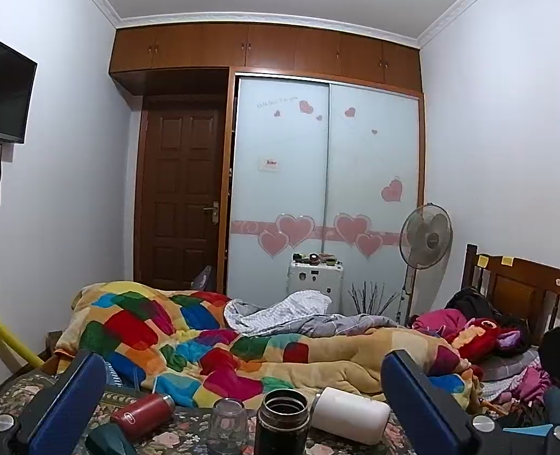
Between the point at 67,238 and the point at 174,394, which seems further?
the point at 67,238

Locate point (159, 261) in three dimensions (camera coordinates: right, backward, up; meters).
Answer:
(-1.130, -2.951, -0.308)

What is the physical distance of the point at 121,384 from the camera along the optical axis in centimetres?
70.3

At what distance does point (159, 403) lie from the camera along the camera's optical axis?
502 millimetres

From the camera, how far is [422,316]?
159.0 centimetres

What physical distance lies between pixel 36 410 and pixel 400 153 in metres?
2.674

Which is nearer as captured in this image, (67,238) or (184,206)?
(67,238)

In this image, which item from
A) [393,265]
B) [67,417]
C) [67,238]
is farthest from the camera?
[393,265]

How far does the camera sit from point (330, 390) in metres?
0.543

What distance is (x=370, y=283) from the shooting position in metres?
2.441

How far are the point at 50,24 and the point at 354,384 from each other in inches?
89.12

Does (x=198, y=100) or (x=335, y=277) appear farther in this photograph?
(x=198, y=100)

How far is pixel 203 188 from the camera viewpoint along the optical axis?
2.939 meters

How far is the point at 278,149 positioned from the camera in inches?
94.47

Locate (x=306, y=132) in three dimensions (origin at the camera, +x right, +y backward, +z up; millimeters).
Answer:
(207, -2403, 707)

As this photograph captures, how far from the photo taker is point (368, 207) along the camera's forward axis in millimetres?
2451

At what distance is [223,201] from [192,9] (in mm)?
1594

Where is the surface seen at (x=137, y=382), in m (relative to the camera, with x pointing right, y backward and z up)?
(-0.362, -0.724, -0.395)

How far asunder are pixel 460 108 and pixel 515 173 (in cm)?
72.4

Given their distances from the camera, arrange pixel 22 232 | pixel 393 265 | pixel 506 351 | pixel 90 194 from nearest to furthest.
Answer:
pixel 506 351 → pixel 22 232 → pixel 90 194 → pixel 393 265

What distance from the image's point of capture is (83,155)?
2009 millimetres

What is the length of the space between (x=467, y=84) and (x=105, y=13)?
8.693 feet

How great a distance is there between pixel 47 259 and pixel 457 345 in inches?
84.36
